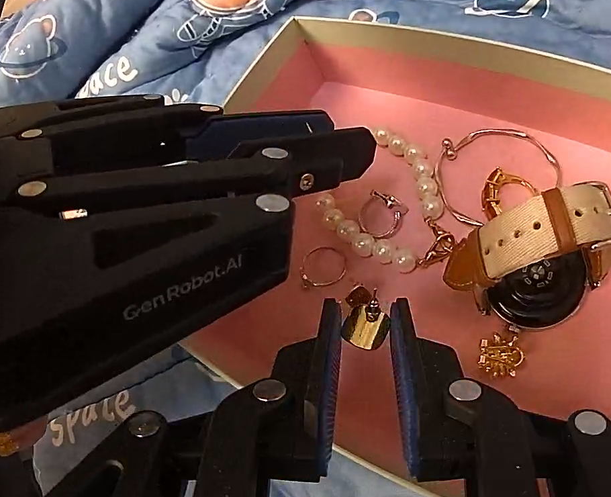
The range offset of point (86, 56) beyond point (500, 228) is 143 mm.
Point (462, 228) appears at a camera distance of 157 mm.
The photo places point (432, 103) at a depth of 183 mm.
In the real scene, point (165, 412) and point (46, 73) are separated by 241 mm, point to point.
Looking at point (399, 85) and point (46, 73), the camera sits closer to point (399, 85).
Point (165, 412) sits 181 mm from the camera.
A straight line from point (500, 228) to point (462, 228) would be 55 mm long.
